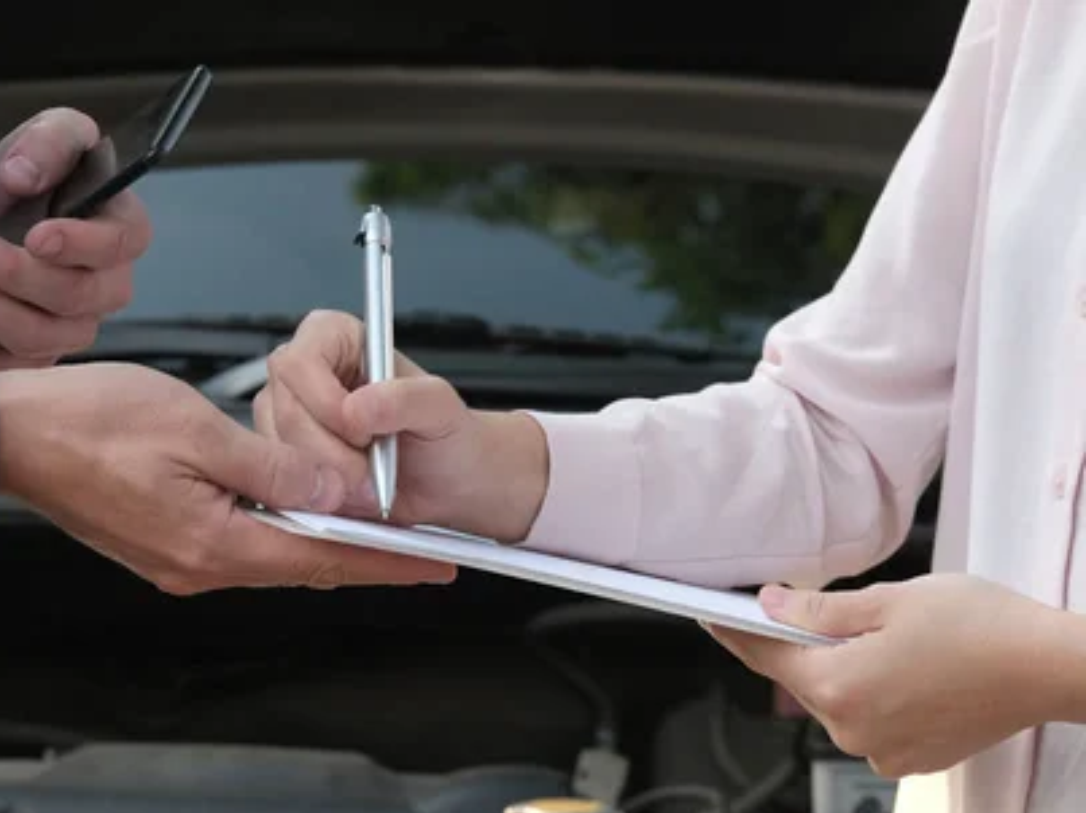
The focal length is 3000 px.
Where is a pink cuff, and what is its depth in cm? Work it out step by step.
Position in the image: (588, 491)
Edge pixels: (586, 415), (591, 561)
Size in the image = √((591 - 586)² + (561 - 415)²) = 146 px
Physical size ≈ 6.9 cm
Depth = focal length × physical size / size in the image = 3000 × 6.9 / 146 = 141.8 cm
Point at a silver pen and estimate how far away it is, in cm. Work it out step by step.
Position in the image: (381, 343)
Edge pixels: (375, 205), (386, 518)
Size in the image = √((386 - 375)² + (518 - 205)²) = 313 px
Physical size ≈ 13.2 cm
Depth = focal length × physical size / size in the image = 3000 × 13.2 / 313 = 126.5 cm
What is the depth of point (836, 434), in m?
1.422
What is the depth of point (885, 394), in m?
1.408
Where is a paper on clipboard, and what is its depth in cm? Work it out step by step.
Position in the image: (551, 569)
Edge pixels: (249, 510), (831, 639)
Size in the image = √((831 - 249)² + (639 - 510)²) = 596 px
Physical size ≈ 23.8 cm
Depth = focal length × physical size / size in the image = 3000 × 23.8 / 596 = 119.8 cm
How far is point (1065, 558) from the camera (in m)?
1.247
